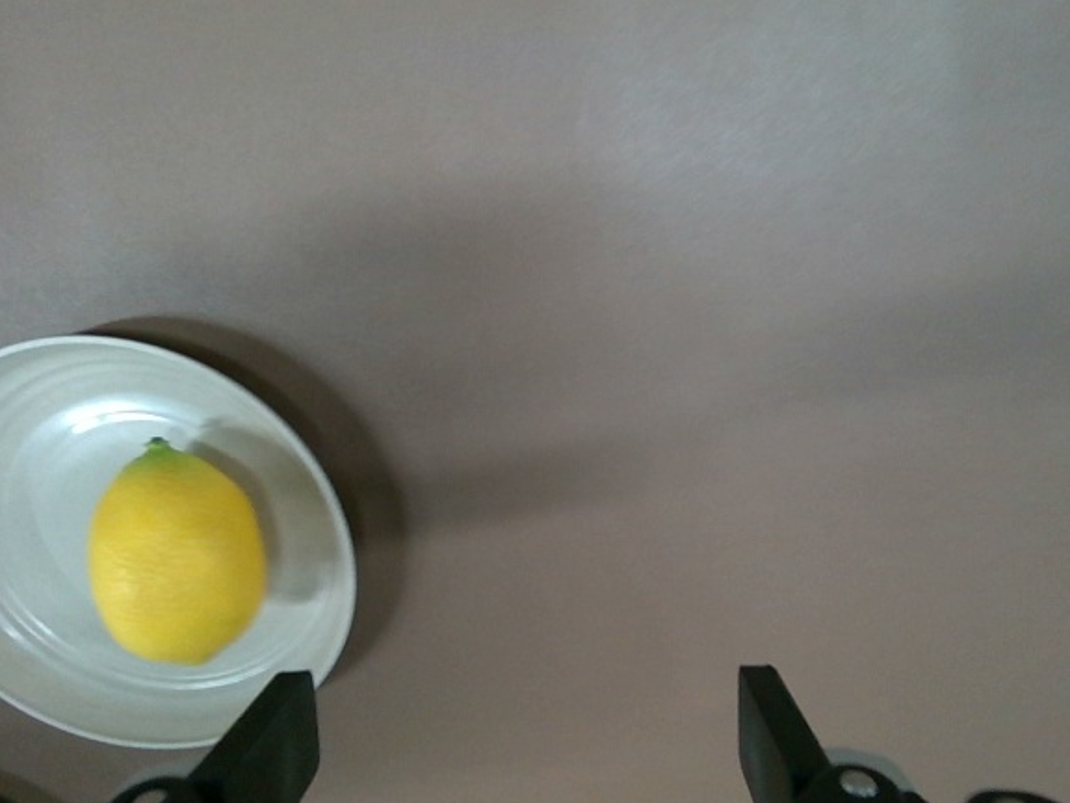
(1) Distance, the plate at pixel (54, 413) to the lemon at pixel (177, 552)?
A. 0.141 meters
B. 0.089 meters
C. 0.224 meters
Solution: B. 0.089 meters
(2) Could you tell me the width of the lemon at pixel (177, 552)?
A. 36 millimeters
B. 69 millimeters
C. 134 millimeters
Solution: B. 69 millimeters
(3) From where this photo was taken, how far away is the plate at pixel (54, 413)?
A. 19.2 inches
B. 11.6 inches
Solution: B. 11.6 inches
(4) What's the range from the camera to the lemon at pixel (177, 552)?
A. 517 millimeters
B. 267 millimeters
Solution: B. 267 millimeters
